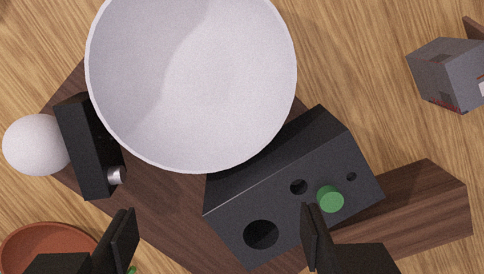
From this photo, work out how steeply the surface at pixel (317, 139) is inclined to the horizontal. 90°
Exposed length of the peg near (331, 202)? 10 millimetres
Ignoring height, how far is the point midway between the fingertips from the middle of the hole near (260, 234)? 97 millimetres
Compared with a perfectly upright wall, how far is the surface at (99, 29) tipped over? 20°
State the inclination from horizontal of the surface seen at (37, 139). 38°
